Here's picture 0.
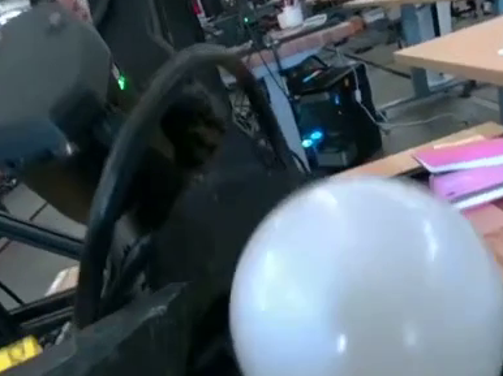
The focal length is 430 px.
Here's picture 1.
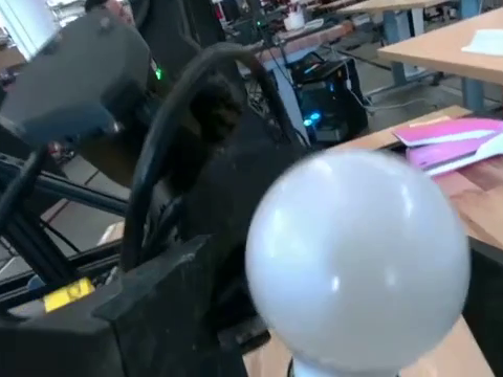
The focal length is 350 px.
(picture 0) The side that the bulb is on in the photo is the right.
